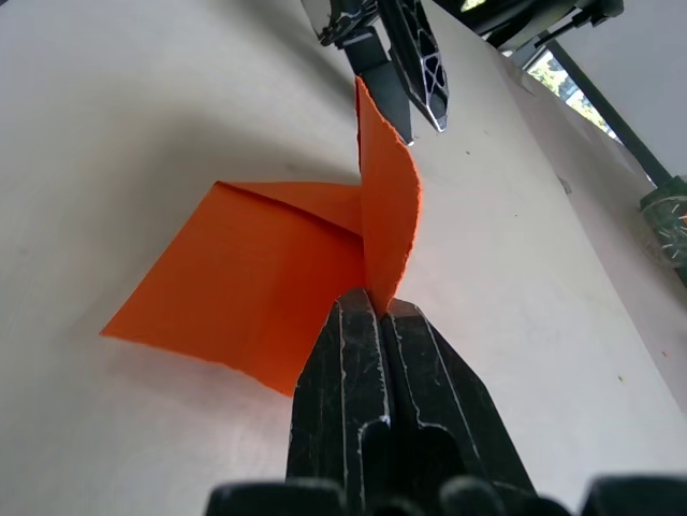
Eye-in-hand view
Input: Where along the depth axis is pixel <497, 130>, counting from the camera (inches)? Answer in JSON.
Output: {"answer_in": 14.6}
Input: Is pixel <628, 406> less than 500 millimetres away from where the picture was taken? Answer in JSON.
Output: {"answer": true}
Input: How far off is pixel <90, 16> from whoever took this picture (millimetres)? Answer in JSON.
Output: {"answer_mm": 164}
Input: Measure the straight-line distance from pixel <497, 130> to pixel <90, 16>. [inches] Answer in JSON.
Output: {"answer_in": 12.4}
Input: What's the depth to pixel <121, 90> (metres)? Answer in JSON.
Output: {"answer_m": 0.152}
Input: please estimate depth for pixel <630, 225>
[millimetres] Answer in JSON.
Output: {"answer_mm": 437}
